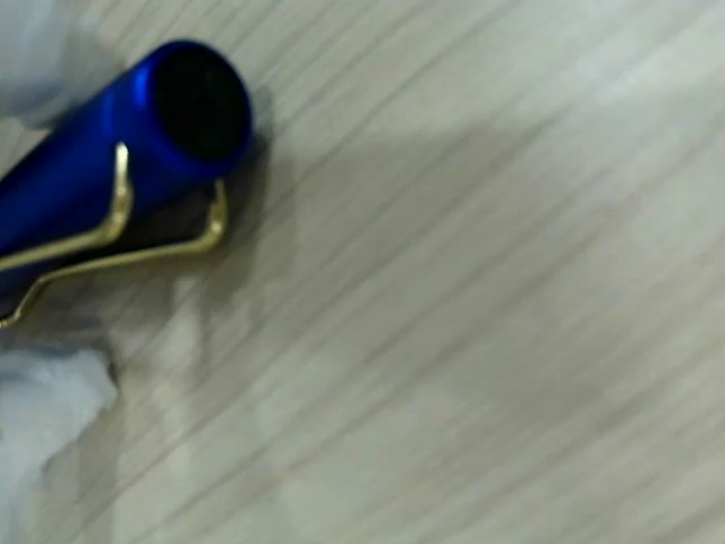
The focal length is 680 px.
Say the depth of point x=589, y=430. 3.1 centimetres
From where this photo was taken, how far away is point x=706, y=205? 2.9 centimetres
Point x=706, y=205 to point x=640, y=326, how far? 0.7 centimetres
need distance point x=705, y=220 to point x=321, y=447 2.6 centimetres
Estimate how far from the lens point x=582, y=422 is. 3.2 centimetres
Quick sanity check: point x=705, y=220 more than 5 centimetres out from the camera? no
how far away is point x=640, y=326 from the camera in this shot 3.1 centimetres
